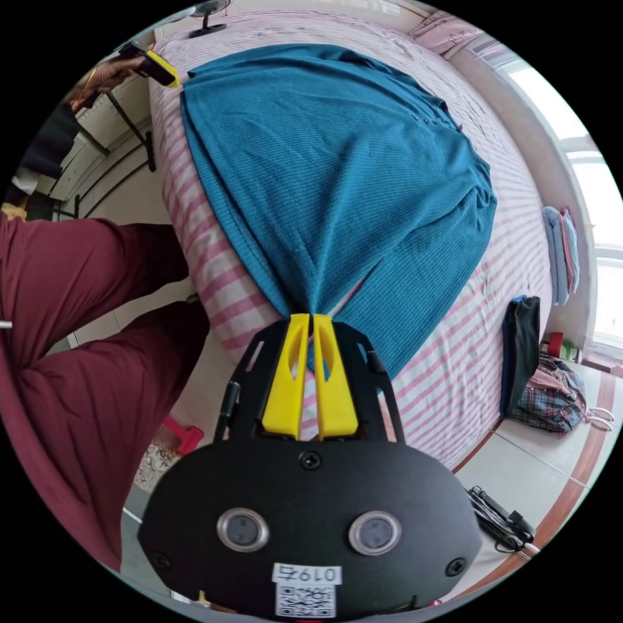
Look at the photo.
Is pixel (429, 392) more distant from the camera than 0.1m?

Yes.

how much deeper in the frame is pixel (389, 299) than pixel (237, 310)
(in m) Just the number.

0.034

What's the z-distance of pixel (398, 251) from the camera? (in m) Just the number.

0.216

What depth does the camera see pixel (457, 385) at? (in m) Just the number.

0.262

